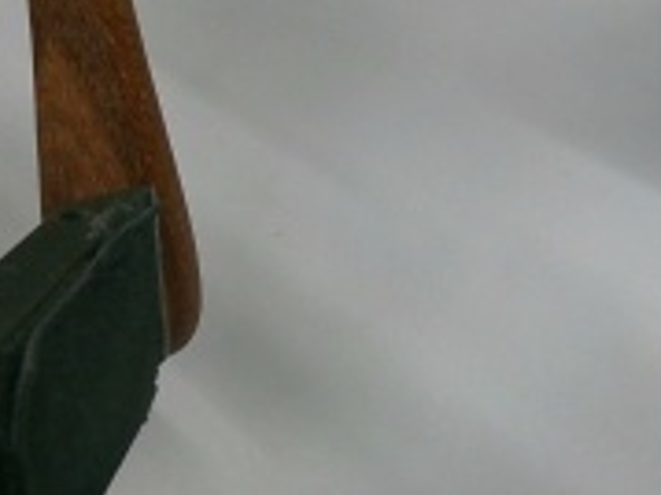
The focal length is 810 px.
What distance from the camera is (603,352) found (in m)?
0.200

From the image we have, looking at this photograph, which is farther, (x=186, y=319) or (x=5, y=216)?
(x=5, y=216)

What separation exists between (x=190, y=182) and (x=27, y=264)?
187 millimetres

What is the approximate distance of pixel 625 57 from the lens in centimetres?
26.1

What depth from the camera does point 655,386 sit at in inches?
7.59

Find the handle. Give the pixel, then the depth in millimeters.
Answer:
[86,49], 157 millimeters

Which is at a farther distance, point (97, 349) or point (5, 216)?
point (5, 216)

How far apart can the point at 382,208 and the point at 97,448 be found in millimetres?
168

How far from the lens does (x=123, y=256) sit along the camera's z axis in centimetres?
8.6

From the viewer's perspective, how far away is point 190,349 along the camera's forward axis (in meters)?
0.225

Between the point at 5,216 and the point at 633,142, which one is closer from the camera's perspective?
the point at 633,142

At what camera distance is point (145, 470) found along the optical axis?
0.206 meters

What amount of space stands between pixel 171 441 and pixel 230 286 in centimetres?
4.7

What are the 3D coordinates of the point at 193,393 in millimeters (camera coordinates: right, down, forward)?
(-35, 37, 216)

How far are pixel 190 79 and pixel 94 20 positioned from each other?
0.139 meters

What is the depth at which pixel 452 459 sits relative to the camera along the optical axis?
7.58 inches

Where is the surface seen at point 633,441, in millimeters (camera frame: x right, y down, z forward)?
(71, 45, 186)

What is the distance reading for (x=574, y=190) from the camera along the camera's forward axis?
0.232 meters
